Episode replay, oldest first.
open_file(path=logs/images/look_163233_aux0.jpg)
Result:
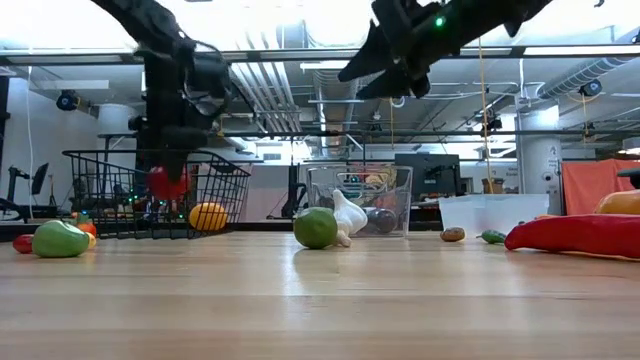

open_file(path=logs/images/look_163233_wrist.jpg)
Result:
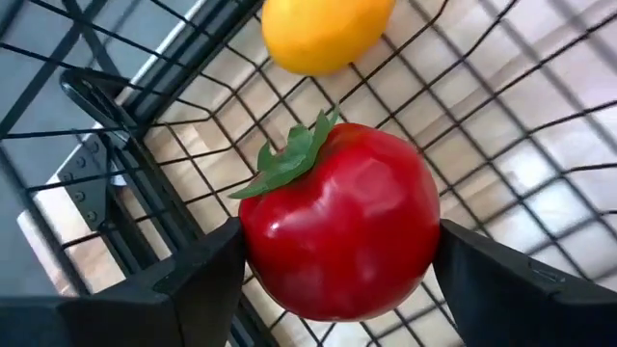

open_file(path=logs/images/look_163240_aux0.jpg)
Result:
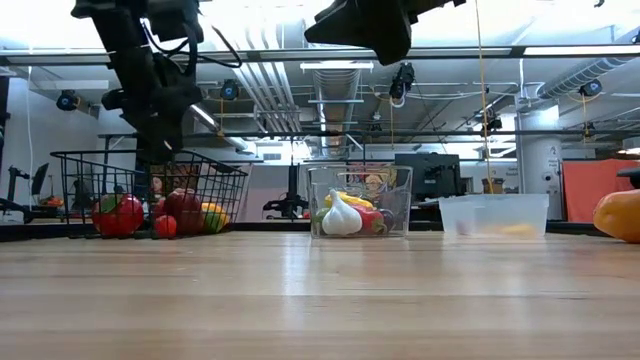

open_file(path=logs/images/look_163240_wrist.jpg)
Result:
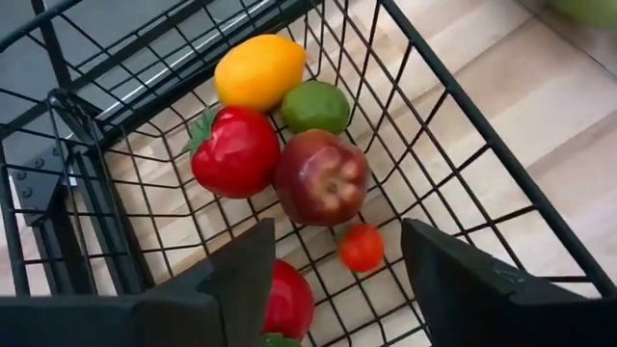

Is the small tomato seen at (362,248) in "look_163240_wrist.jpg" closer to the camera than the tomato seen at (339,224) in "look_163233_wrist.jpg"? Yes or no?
No.
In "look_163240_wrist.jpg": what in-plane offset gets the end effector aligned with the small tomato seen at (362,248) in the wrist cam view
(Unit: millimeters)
24 millimetres to the right, 64 millimetres down.
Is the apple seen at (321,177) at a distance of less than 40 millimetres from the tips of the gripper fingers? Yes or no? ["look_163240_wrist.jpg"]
No.
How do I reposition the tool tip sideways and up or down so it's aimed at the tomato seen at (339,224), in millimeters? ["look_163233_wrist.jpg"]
2 millimetres to the left, 15 millimetres up.
